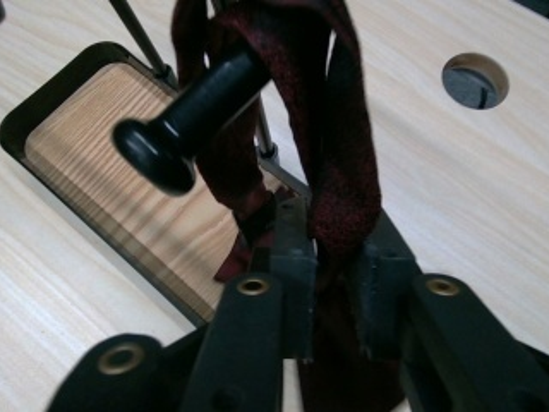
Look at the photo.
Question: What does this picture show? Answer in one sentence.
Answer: Your gripper is holding a dark red strip of fabric that hangs over a black peg, above a light wood-grain table.

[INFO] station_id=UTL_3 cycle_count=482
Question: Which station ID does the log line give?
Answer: The station ID is UTL_3.

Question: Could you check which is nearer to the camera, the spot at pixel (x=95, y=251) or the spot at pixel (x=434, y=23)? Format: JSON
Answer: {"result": "spot at pixel (x=95, y=251)"}

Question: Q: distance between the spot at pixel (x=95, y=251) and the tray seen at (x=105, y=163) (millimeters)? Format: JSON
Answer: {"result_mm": 58}

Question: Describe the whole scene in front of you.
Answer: Your dark gripper jaws are closed around a dark red, black-flecked strip of fabric that loops over a black peg with a rounded end. Behind it is a stand with thin metal rods and a black-rimmed wooden base. It all sits on a pale wood-grain table with a round hole in its surface.

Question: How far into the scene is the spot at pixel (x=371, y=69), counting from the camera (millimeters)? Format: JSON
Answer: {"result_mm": 278}

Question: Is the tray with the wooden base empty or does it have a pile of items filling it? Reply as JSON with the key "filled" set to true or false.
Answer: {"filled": false}

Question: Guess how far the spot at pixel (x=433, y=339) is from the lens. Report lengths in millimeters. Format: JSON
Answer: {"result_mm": 60}

